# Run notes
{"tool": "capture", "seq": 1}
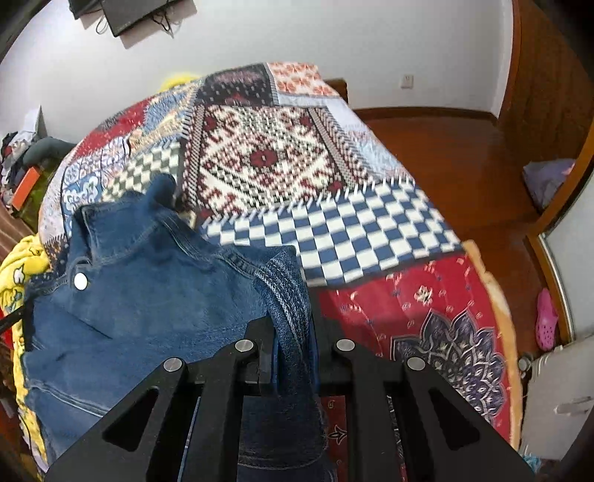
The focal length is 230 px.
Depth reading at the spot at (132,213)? 18.4 centimeters.
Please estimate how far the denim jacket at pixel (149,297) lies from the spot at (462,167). 126.0 centimeters.
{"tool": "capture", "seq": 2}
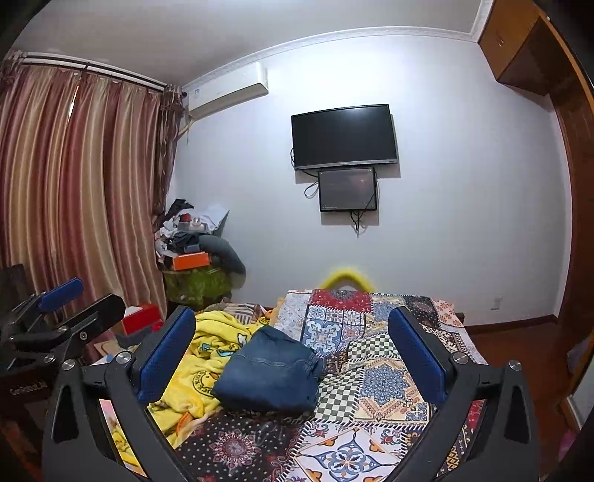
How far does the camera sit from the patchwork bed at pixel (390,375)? 43.4 centimeters.
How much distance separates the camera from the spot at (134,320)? 87.1 centimeters.
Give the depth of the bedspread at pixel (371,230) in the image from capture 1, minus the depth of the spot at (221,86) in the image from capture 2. -134.1 centimeters.
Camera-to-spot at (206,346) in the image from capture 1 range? 12.6 centimeters.
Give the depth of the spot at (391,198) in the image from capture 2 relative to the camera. 136.3 centimeters.
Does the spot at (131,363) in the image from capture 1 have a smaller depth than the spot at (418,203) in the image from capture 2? Yes.
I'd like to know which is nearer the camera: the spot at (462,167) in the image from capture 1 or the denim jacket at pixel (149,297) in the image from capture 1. The denim jacket at pixel (149,297) in the image from capture 1.
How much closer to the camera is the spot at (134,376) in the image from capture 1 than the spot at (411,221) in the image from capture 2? 121.9 centimeters.
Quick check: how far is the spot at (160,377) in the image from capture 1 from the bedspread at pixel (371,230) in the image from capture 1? 17.9 centimeters.
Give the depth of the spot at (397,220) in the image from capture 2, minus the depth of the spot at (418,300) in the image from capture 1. 123.8 centimeters.
